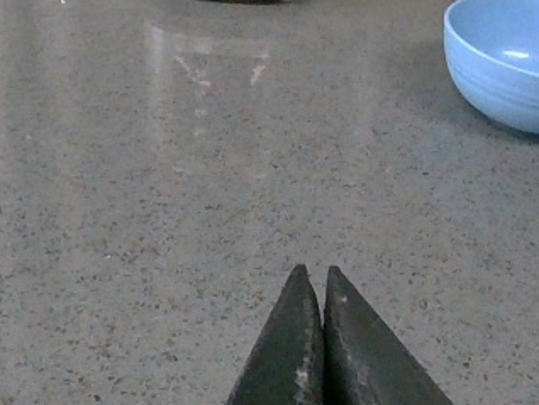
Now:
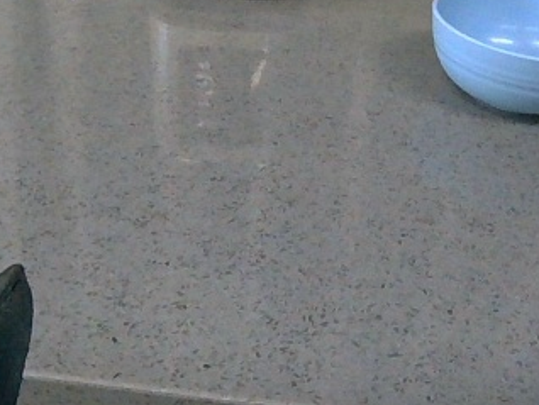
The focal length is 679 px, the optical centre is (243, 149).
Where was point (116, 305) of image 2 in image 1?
[99, 356]
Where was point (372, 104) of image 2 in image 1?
[378, 122]
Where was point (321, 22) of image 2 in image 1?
[324, 30]
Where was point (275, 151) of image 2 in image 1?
[275, 176]
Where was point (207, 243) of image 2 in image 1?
[201, 282]
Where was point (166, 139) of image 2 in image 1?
[159, 161]
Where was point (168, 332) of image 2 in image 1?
[156, 389]
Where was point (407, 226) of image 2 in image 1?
[418, 263]
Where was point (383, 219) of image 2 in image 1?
[392, 255]
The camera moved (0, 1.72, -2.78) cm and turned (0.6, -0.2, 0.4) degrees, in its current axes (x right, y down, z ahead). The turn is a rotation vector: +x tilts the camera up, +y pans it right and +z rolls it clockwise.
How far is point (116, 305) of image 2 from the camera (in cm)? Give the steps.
In image 1: (99, 356)
Lens distortion: small
Corrected for the turn = (99, 356) rotated by (-0.6, 0.2, -0.4) degrees = (102, 365)
Disparity in y = 365 - 305 = 60 px
Pixels from centre = 365 - 149 = 216 px
Depth = (focal length * move down - pixels from centre * move ahead) / disparity = (679 * 1.72 - 216 * (-2.78)) / 60 = (1167.88 - (-600.48)) / 60 = 1768.36 / 60 = 29.5 cm
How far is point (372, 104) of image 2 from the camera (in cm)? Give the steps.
In image 1: (378, 122)
Lens distortion: small
Corrected for the turn = (378, 122) rotated by (-0.6, 0.2, -0.4) degrees = (380, 128)
Disparity in y = 128 - 104 = 24 px
Pixels from centre = 128 - 149 = -21 px
Depth = (focal length * move down - pixels from centre * move ahead) / disparity = (679 * 1.72 - (-21) * (-2.78)) / 24 = (1167.88 - 58.38) / 24 = 1109.5 / 24 = 46.2 cm
